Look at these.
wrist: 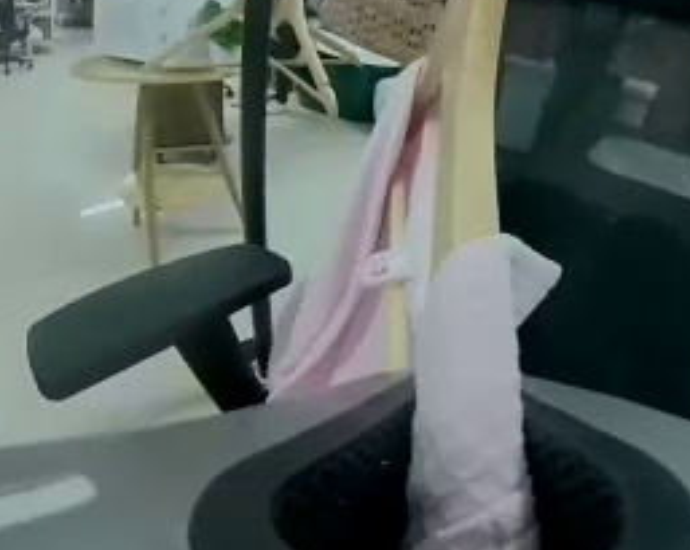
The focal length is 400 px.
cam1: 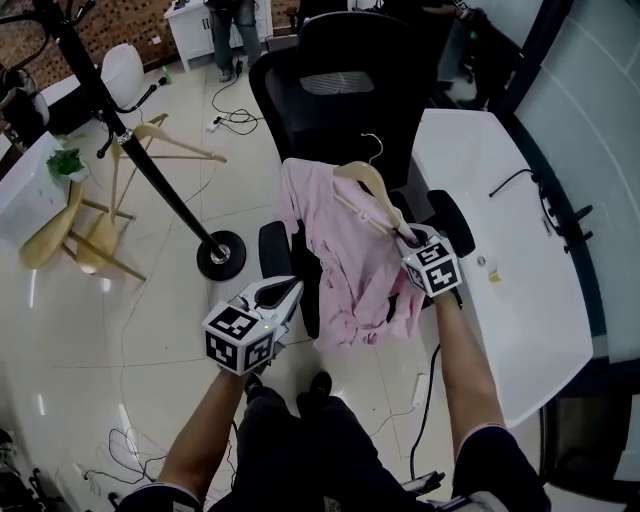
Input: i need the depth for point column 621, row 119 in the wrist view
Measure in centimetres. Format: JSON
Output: {"answer_cm": 32.0}
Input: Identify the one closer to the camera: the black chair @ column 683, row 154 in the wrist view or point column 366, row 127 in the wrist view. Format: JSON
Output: {"answer": "black chair @ column 683, row 154 in the wrist view"}
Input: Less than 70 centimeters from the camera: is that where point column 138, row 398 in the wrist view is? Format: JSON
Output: {"answer": false}
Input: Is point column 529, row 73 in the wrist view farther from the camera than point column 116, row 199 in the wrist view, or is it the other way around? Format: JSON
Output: {"answer": "point column 116, row 199 in the wrist view"}
